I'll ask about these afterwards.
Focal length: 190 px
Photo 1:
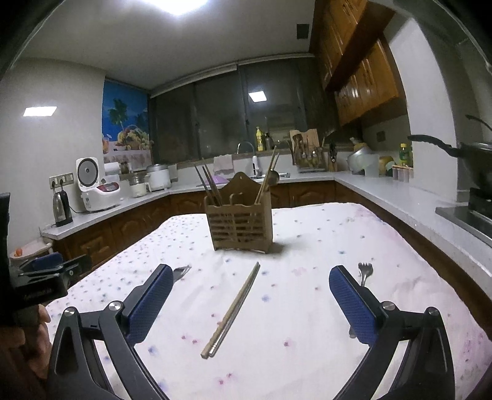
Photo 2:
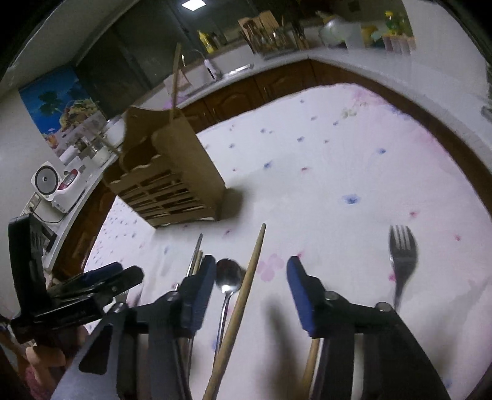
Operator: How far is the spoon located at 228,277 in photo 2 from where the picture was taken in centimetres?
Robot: 18
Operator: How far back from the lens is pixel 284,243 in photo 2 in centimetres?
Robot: 19
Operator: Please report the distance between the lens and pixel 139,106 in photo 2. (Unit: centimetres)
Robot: 152
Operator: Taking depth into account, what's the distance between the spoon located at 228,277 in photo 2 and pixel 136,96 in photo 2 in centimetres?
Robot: 229
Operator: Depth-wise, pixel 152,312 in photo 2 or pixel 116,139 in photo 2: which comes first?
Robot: pixel 152,312 in photo 2
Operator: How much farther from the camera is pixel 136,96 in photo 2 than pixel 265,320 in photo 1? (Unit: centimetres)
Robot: 132
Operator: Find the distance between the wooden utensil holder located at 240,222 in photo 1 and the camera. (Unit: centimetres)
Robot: 43
